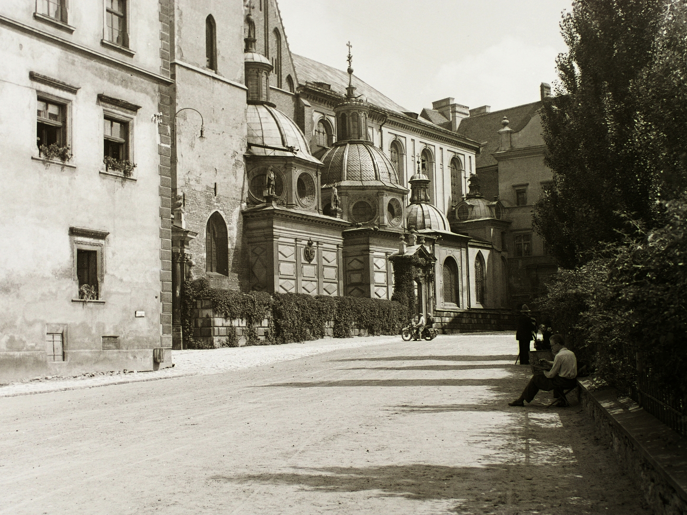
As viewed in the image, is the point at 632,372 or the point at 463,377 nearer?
the point at 632,372

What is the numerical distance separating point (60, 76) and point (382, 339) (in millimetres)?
22022

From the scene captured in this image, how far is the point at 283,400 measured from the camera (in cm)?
1394

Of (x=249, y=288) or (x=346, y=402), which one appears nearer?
(x=346, y=402)

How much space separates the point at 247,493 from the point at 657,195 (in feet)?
21.3

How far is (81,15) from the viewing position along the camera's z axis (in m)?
21.5

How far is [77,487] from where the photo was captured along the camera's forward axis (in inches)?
294

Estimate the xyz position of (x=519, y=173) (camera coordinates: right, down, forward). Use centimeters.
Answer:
(1417, -675, 6368)

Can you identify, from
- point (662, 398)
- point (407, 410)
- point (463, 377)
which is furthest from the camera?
point (463, 377)

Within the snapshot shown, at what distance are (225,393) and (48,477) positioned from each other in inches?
301

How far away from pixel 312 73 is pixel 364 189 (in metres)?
14.6

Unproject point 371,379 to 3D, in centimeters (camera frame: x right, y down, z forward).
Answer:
(64, 273, 1774)

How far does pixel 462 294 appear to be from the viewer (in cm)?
6007

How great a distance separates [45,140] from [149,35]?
524 centimetres

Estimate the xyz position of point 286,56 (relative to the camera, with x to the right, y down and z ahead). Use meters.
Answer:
(-3.70, -13.03, 51.35)

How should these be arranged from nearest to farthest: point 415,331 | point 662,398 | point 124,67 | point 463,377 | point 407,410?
point 662,398
point 407,410
point 463,377
point 124,67
point 415,331

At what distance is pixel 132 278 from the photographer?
22.4 metres

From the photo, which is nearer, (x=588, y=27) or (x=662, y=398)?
(x=662, y=398)

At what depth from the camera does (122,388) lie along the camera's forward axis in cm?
1764

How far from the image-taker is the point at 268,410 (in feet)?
41.4

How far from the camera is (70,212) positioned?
812 inches

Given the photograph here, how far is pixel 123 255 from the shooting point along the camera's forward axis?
22.2 metres

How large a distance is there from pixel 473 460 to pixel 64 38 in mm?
17069
